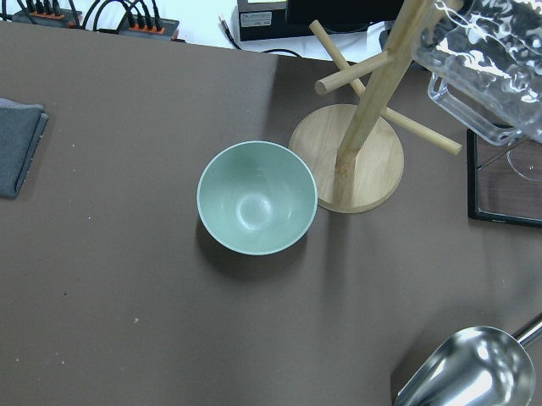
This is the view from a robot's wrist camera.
Q1. Which image half, right or left, should the arm drop a lid in so it is on the other side from the metal scoop at (483, 367)?
A1. left

Q2. Suppose the metal scoop at (483, 367) moved straight down the image without any sideways drift. Would it end up in the left half of the frame?
A2. no

